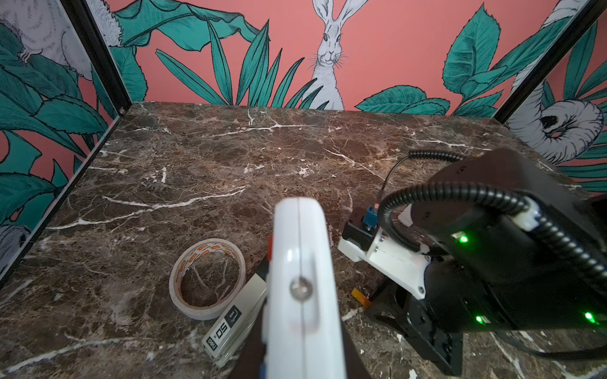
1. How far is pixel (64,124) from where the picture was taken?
40.4 cm
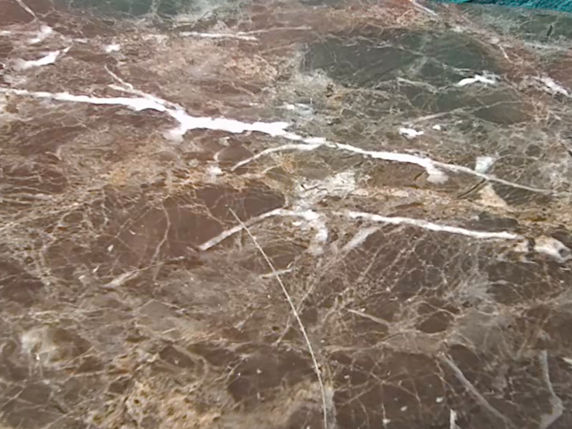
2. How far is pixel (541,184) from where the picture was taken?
26.0 cm
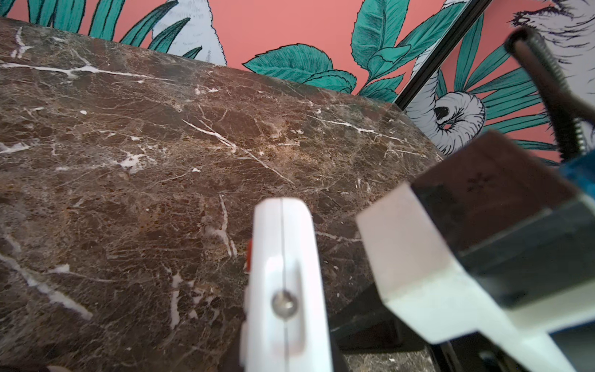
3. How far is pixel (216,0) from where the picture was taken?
41.5 cm
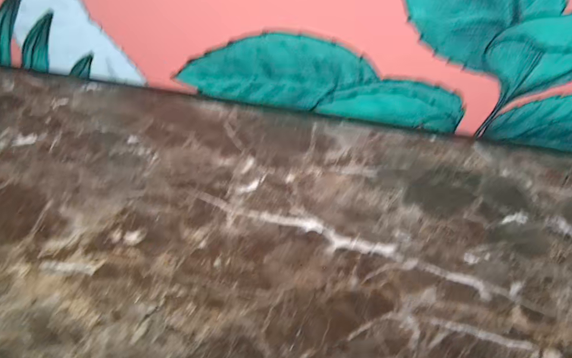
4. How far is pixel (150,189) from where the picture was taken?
38.0 cm
